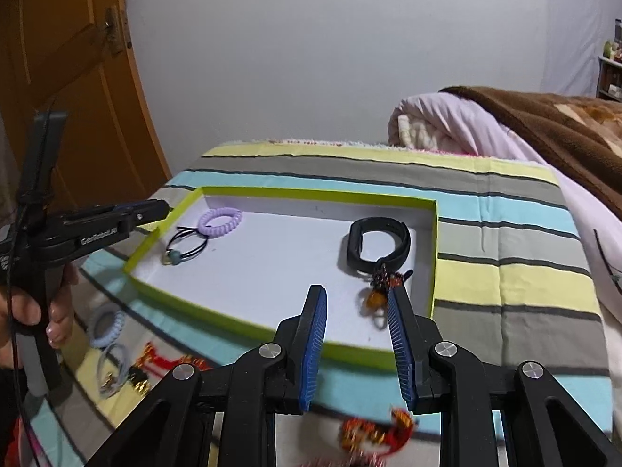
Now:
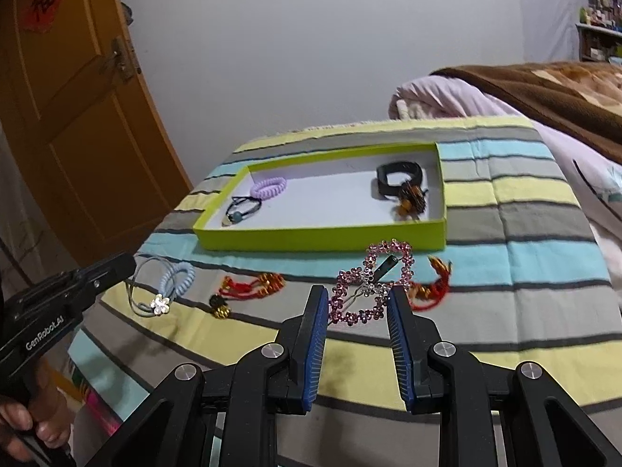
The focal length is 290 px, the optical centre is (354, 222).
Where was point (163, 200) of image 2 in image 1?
[140, 185]
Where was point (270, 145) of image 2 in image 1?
[241, 154]
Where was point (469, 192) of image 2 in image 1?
[467, 281]
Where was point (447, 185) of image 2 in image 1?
[440, 262]
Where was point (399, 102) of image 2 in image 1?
[402, 118]
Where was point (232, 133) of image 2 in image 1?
[222, 122]
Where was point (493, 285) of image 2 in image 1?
hidden
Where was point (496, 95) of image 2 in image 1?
[513, 129]
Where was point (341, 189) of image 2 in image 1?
[302, 244]
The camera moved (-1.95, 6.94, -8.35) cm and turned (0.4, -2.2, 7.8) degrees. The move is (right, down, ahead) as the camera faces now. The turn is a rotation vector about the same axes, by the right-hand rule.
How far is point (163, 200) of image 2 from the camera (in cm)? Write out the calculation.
Same point in image 1: (140, 185)
Lens distortion: too large to triangulate
Estimated depth ≈ 104.5 cm
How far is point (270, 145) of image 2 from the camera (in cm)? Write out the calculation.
Same point in image 1: (241, 154)
Lens distortion: too large to triangulate
Estimated depth ≈ 54.8 cm
